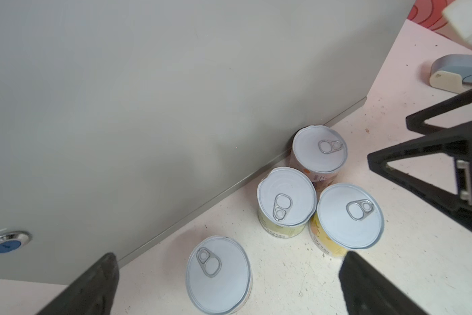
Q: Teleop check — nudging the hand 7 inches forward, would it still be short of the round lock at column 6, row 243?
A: no
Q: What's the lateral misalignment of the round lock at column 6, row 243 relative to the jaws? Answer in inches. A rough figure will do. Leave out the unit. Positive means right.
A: -7
